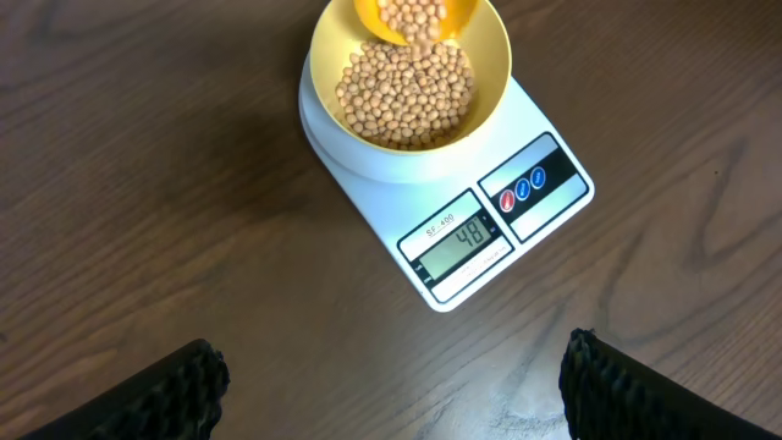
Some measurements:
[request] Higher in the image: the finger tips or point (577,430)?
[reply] the finger tips
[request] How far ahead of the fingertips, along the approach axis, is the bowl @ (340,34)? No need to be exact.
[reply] ~20cm
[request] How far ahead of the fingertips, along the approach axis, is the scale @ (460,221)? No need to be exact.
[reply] ~18cm
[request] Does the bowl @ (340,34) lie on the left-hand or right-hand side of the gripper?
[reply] left
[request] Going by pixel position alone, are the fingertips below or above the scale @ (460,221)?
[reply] below
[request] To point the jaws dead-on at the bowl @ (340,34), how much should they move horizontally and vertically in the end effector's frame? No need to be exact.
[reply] 3cm left; 7cm up
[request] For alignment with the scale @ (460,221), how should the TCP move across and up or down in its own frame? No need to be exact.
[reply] 5cm right; 5cm down
